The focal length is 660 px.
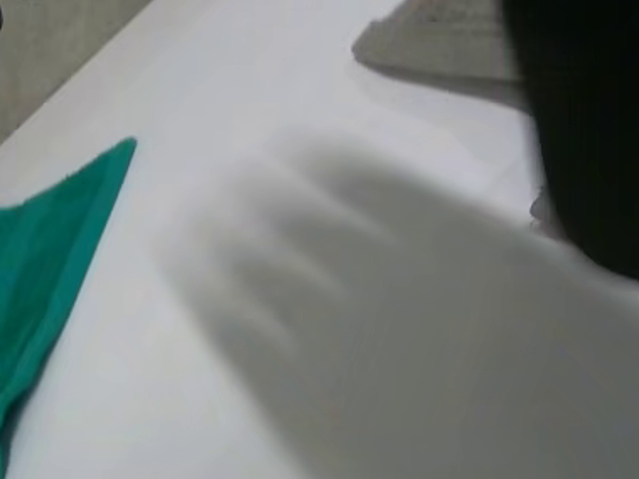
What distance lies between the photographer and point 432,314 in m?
0.20

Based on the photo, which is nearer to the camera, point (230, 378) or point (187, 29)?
point (230, 378)

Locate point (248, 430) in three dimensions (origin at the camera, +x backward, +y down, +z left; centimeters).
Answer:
(-20.3, 5.8, 2.2)

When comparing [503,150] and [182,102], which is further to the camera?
[182,102]

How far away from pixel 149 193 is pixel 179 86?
11.1cm

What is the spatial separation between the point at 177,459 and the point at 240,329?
1.89 inches

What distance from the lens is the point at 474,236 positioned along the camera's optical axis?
205 millimetres

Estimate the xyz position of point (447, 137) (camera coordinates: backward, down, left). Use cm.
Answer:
(-24.1, -3.6, -4.5)

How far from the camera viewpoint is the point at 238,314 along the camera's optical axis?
24.0cm

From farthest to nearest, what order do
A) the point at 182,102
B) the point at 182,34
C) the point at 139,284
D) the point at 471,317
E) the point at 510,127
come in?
1. the point at 182,34
2. the point at 182,102
3. the point at 139,284
4. the point at 510,127
5. the point at 471,317

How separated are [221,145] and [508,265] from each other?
0.18 metres

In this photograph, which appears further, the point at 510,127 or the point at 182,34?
the point at 182,34

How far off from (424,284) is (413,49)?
119mm

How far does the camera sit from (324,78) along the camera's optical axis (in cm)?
31.8

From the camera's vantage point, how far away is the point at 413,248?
0.707 ft

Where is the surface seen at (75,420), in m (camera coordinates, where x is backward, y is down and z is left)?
(-0.251, 0.070, 0.094)

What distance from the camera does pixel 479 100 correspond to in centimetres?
24.4

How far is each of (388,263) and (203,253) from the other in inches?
3.68

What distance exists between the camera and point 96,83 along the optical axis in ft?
1.85

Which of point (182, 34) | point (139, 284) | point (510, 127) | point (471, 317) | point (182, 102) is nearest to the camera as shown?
point (471, 317)

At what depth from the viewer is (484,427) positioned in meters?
0.17

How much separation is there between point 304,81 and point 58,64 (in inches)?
16.18

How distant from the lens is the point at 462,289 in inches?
7.70
